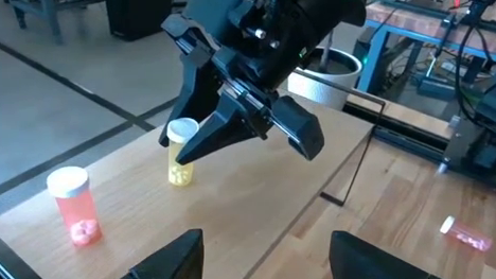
**Question:** Robot self-check: advance 300 millimeters in gripper direction; still short of the pink bottle seen at (68, 179)? Return JSON.
**Answer:** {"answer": false}

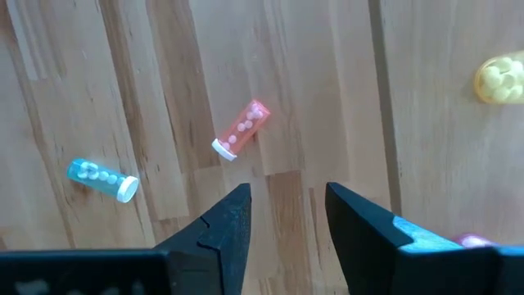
**Question:** Robot self-check: advance 100 millimeters in gripper direction; still short of the pink medicine bottle seen at (228, 144)? Return JSON.
**Answer:** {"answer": true}

